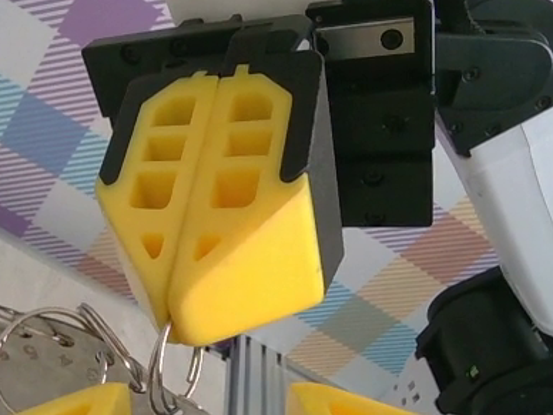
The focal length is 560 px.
Q: depth from camera for the spot at (252, 365)
Measure in centimeters.
A: I'd estimate 83.1 centimetres.
Q: depth from camera for the spot at (342, 285)
Measure in centimeters.
A: I'd estimate 82.5 centimetres.
Q: depth from camera for the spot at (495, 144)
Measure in centimeters.
A: I'd estimate 28.1 centimetres.
Q: depth from camera for the spot at (220, 170)
Measure in centimeters.
A: I'd estimate 12.2 centimetres.
Q: depth from camera for the spot at (442, 160)
Measure in centimeters.
A: I'd estimate 71.8 centimetres.
